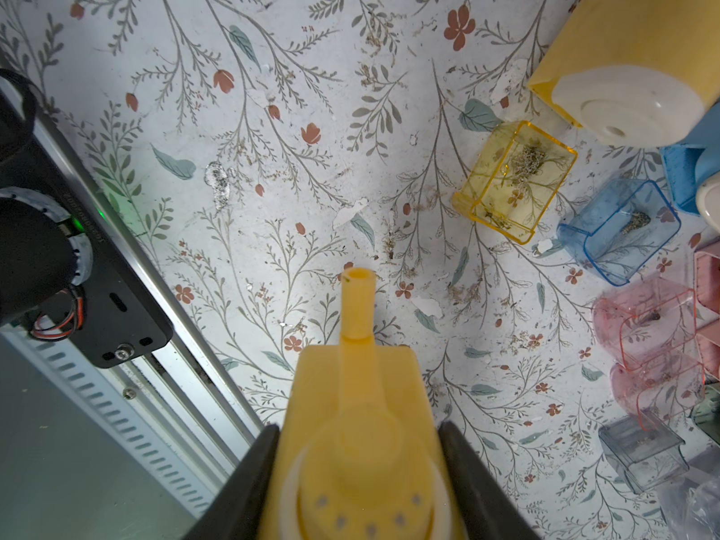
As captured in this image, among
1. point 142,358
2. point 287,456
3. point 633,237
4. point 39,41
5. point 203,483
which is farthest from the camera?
point 203,483

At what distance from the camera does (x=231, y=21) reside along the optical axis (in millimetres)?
169

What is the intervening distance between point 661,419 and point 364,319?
16.38 inches

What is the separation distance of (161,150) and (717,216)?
0.341 meters

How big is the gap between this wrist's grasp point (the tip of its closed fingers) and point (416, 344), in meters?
0.175

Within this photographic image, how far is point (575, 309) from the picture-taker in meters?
0.257

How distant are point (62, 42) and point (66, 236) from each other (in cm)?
10.4

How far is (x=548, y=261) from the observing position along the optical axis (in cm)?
23.7

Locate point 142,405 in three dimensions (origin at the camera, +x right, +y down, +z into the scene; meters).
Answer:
(-0.194, 0.113, 0.276)

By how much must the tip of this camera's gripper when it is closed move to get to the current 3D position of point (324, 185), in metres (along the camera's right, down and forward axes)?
(-0.027, -0.104, 0.111)

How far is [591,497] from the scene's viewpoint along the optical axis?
369 millimetres

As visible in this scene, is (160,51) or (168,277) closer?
(160,51)

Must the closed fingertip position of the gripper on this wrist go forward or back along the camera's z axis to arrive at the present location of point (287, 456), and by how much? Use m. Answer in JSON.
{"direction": "back", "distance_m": 0.023}

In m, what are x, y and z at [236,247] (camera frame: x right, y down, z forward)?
(-0.089, -0.015, 0.222)

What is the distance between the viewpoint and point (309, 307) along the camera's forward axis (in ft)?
0.802

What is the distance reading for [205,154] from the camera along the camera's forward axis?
196mm

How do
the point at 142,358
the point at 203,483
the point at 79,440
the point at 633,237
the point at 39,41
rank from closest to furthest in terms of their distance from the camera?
the point at 39,41 → the point at 633,237 → the point at 142,358 → the point at 79,440 → the point at 203,483

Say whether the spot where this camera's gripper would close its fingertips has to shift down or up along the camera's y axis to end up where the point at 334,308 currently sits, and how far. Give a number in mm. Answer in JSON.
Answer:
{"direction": "up", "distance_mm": 21}

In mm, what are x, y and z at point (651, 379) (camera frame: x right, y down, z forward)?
(289, 101, 292)

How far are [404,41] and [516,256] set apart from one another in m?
0.162

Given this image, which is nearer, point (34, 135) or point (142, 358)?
point (34, 135)

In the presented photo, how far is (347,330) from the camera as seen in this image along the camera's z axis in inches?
3.70

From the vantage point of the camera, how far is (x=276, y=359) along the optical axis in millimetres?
263

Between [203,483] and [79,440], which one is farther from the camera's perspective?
[203,483]

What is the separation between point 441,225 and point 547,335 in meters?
0.145

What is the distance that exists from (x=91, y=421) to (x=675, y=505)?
2.055ft

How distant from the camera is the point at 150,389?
0.269 metres
